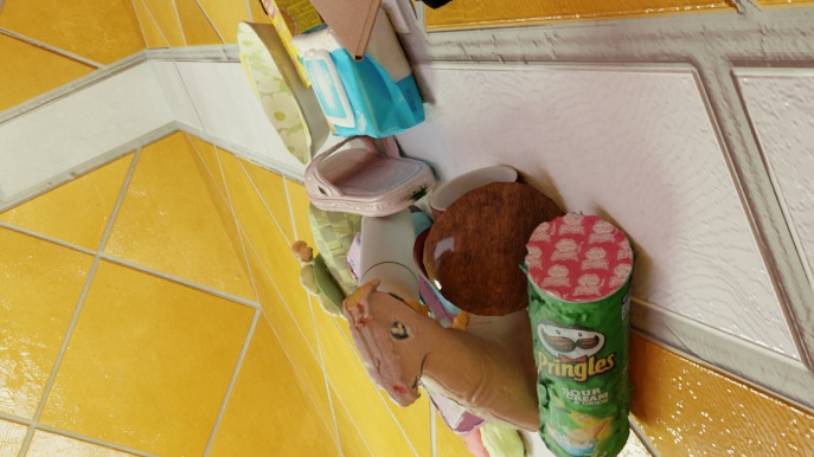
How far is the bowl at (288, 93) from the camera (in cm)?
130.5
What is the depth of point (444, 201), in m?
0.81
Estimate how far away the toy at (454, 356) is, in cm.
86.3
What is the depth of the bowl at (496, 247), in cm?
79.9
